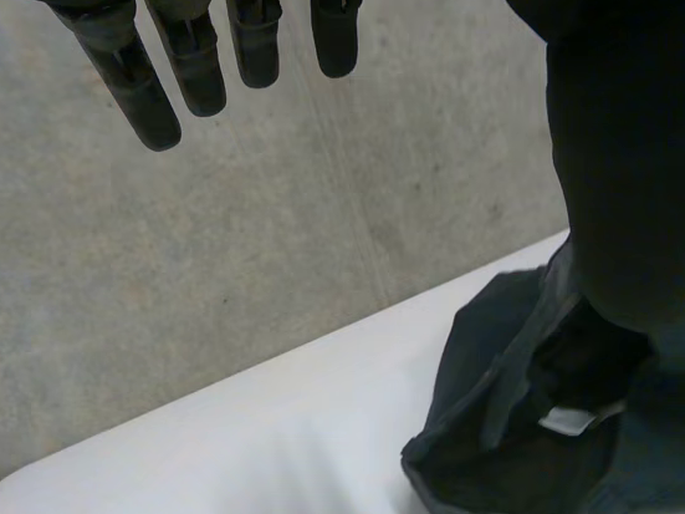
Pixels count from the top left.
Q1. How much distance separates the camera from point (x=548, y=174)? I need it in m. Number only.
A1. 0.763

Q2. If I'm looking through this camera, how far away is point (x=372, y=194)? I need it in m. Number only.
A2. 0.685

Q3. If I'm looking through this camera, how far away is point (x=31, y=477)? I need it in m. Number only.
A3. 0.578

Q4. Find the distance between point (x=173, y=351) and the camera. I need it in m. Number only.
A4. 0.644

